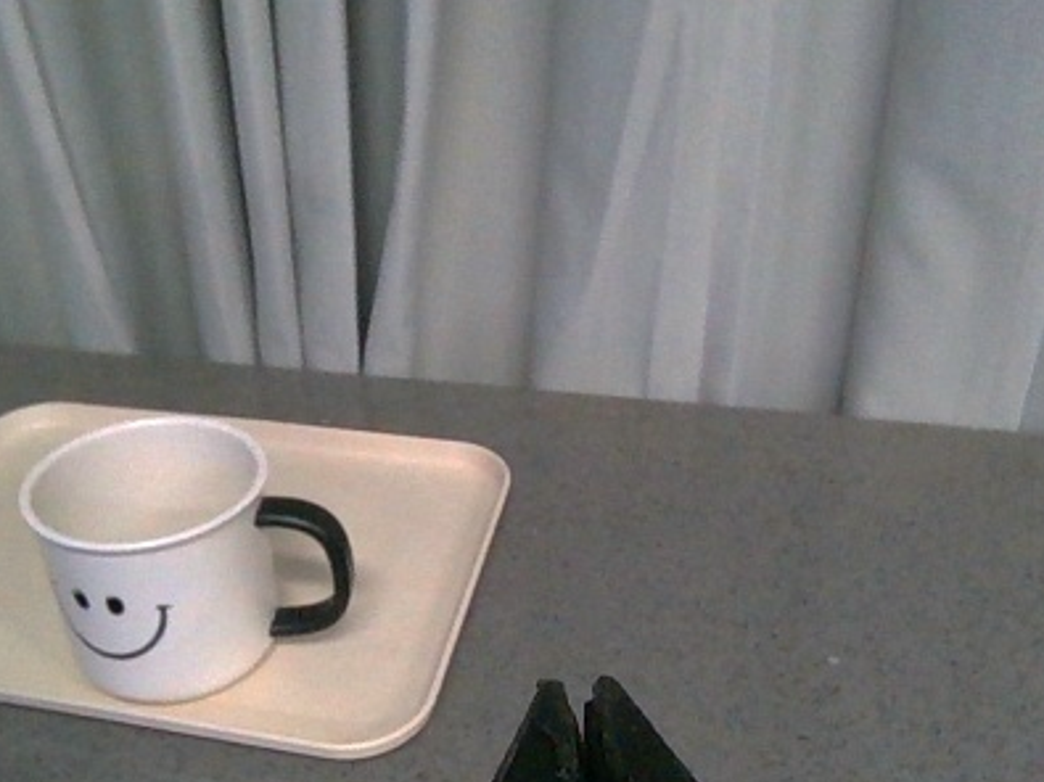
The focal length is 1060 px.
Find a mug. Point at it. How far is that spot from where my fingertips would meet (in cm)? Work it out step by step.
Where the fingertips would meet: at (577, 711), depth ≈ 10.0 cm
Mug: at (144, 513), depth ≈ 46.3 cm
Ahead = object depth - fingertip depth = 46.3 - 10.0 = 36.3 cm
Right of the fingertips ≈ -16.3 cm
Down from the fingertips ≈ -0.5 cm
Straight-line distance = √(ahead² + right² + down²) = √(36.3² + (-16.3)² + (-0.5)²) = 39.8 cm
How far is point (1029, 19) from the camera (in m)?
0.465
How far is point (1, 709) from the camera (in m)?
0.431
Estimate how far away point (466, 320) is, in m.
0.659
